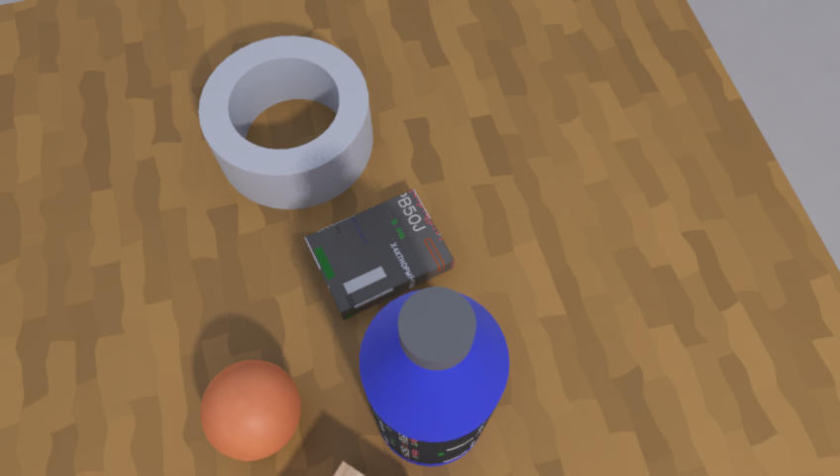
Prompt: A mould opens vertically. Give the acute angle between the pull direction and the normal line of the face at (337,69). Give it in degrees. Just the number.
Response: 0

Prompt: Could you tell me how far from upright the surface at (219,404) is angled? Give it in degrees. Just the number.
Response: 65

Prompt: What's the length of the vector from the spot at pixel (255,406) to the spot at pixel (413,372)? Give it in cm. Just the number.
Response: 13.2

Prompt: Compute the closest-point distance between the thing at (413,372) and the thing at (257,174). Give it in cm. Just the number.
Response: 12.9

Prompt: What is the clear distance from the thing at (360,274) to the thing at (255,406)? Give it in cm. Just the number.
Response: 5.1

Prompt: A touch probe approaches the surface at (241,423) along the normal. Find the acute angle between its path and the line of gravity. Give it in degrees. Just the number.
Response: 25

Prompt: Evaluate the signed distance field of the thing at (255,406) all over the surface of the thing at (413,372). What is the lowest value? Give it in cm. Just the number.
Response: 4.2

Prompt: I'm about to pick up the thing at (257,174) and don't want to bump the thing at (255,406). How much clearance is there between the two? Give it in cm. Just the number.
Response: 11.7

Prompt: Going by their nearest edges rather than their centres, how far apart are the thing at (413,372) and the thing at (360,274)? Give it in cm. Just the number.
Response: 4.2

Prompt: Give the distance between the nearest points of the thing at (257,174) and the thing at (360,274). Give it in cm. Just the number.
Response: 2.6

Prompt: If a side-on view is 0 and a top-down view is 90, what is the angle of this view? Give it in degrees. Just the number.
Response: 65

